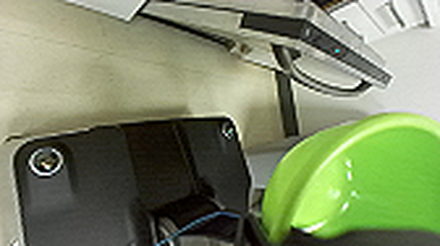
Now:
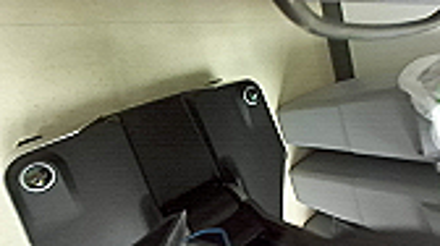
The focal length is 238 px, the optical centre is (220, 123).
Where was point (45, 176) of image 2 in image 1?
[54, 161]
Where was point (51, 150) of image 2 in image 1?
[61, 140]
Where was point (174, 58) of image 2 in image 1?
[160, 94]
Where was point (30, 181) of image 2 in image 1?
[39, 163]
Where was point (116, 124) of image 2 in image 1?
[121, 130]
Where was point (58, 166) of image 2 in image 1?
[66, 155]
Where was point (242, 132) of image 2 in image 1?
[219, 158]
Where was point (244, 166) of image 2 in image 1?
[219, 187]
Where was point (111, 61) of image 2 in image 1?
[107, 84]
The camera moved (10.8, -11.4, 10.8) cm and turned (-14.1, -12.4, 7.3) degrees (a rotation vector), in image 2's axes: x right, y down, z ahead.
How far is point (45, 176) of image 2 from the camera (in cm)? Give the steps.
In image 1: (54, 161)
Lens distortion: small
Corrected for the turn = (54, 161) rotated by (14.1, 12.4, -7.3) degrees = (125, 116)
Shift in x = 125 - 45 = 80 px
Pixels from centre = 125 - 220 = -95 px
Depth = (focal length * move right - pixels from centre * move ahead) / shift = (238 * 10.8 - (-95) * 10.8) / 80 = (2570.4 - (-1026)) / 80 = 3596.4 / 80 = 45.0 cm
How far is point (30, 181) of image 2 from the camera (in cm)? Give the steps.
In image 1: (39, 163)
Lens distortion: small
Corrected for the turn = (39, 163) rotated by (14.1, 12.4, -7.3) degrees = (114, 119)
Shift in x = 114 - 30 = 84 px
Pixels from centre = 114 - 220 = -106 px
Depth = (focal length * move right - pixels from centre * move ahead) / shift = (238 * 10.8 - (-106) * 10.8) / 84 = (2570.4 - (-1144.8)) / 84 = 3715.2 / 84 = 44.2 cm
